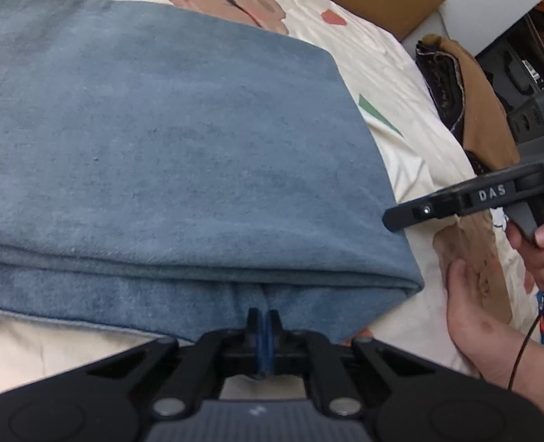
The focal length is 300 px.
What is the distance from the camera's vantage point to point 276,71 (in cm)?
25.8

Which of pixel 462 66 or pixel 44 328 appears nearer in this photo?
pixel 44 328

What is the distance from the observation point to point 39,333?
4.25 inches

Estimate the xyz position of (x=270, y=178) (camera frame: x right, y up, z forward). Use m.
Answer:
(-0.001, 0.027, 0.190)

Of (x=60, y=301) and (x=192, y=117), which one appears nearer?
(x=60, y=301)

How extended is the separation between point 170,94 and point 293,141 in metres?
0.096

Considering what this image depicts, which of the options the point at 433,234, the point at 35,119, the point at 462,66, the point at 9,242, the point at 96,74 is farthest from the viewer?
the point at 462,66

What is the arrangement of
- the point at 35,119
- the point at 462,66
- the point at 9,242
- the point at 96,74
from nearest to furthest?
the point at 9,242 < the point at 35,119 < the point at 96,74 < the point at 462,66

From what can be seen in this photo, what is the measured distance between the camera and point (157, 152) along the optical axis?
161mm

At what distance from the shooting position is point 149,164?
0.156 m

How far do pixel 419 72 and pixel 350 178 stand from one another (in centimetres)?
45.5

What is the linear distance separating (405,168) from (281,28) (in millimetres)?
241

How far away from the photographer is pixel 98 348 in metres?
0.119

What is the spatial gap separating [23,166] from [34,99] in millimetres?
54

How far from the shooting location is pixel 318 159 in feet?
0.725

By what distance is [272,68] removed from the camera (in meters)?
0.258

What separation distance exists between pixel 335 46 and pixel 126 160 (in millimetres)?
375

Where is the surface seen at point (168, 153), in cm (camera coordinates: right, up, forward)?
(-6.0, 4.0, 16.4)

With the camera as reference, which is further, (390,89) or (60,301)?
(390,89)

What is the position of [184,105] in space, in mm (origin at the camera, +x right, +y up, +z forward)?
(-58, 79, 186)

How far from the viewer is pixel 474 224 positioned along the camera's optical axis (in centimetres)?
35.1

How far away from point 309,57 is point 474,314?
0.322 meters

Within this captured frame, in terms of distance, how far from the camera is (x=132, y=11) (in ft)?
0.630
